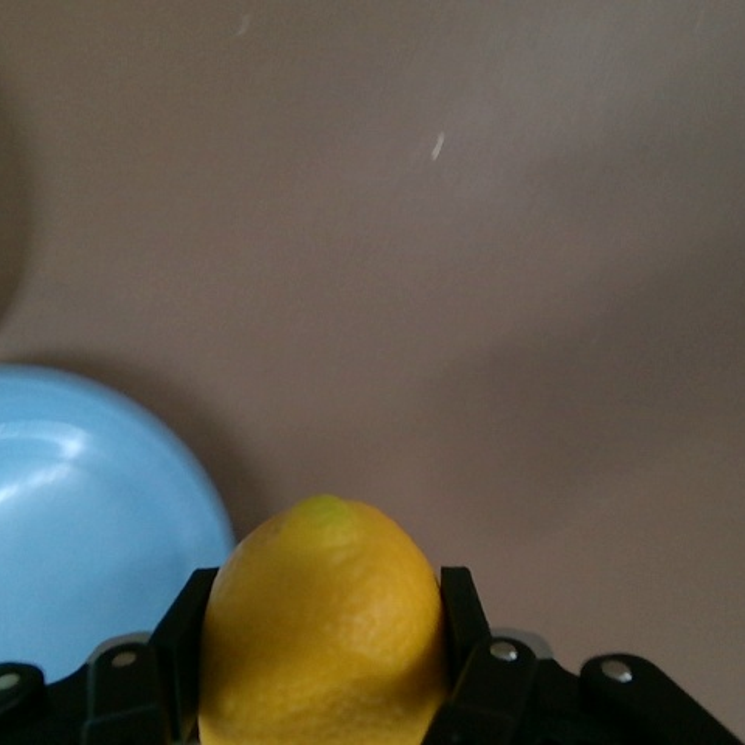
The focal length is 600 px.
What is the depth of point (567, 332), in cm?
28.9
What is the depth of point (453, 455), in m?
0.29
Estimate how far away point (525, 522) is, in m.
0.30
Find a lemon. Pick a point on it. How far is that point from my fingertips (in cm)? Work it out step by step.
Where the fingertips would meet: at (330, 593), depth ≈ 16.4 cm
Lemon: at (323, 644), depth ≈ 11.7 cm
Forward = object depth - fingertip depth = 11.7 - 16.4 = -4.7 cm
Right of the fingertips ≈ 0.2 cm
Down from the fingertips ≈ -0.7 cm
Total distance = √(forward² + right² + down²) = √((-4.7)² + 0.2² + (-0.7)²) = 4.8 cm
